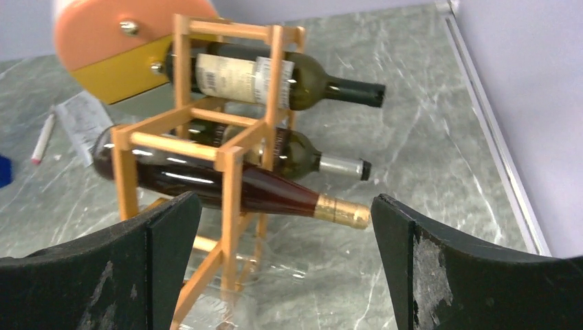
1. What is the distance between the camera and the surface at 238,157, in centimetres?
27.3 cm.
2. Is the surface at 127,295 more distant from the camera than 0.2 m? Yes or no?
No.
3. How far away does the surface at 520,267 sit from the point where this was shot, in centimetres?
5.0 cm.
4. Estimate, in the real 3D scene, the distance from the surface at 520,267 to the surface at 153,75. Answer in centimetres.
51.2 cm.
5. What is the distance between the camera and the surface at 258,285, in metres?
0.441 m.
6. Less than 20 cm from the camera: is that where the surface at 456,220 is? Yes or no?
No.
